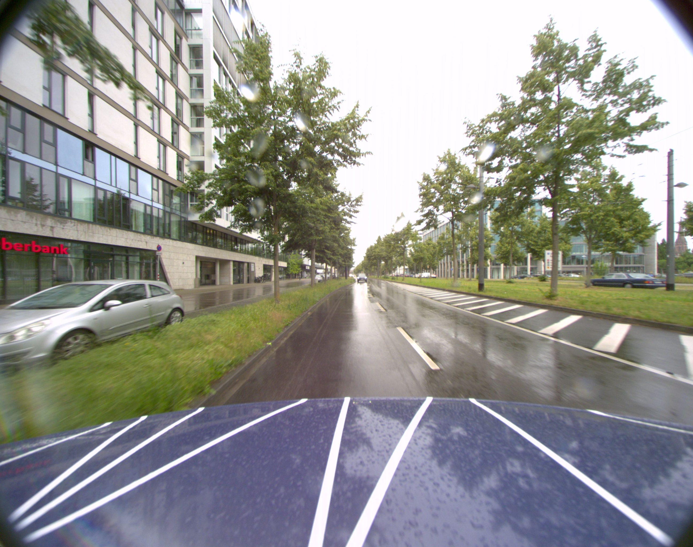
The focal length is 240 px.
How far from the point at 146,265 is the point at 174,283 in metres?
2.99

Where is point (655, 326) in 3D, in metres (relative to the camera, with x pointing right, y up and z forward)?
(7.70, -1.27, 6.08)

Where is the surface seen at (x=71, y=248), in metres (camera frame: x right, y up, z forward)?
(-16.90, 1.67, 14.87)

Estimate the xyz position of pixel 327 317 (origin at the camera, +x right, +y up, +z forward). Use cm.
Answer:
(-78, -156, 923)

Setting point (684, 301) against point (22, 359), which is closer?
point (22, 359)

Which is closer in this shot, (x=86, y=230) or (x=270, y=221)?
(x=270, y=221)

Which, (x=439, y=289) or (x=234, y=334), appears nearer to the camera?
(x=234, y=334)

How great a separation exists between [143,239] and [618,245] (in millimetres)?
50097

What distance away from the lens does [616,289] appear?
19879mm

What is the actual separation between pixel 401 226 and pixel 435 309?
30885 millimetres

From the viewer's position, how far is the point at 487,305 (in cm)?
1164

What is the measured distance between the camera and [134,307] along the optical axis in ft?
18.1

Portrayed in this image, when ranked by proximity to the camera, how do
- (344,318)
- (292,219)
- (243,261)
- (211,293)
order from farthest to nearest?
(243,261) > (211,293) > (292,219) > (344,318)

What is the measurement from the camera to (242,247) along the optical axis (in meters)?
36.6

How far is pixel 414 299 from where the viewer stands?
14989mm

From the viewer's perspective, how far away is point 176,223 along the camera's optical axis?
25546 millimetres

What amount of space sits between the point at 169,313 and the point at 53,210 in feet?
56.6

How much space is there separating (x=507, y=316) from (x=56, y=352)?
11.8m

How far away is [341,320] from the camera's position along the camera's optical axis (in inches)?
333

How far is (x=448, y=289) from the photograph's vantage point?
21898 mm

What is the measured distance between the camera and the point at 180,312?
7.08 metres

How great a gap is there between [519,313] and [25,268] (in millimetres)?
23610

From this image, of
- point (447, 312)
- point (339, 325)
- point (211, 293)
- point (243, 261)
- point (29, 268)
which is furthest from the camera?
point (243, 261)
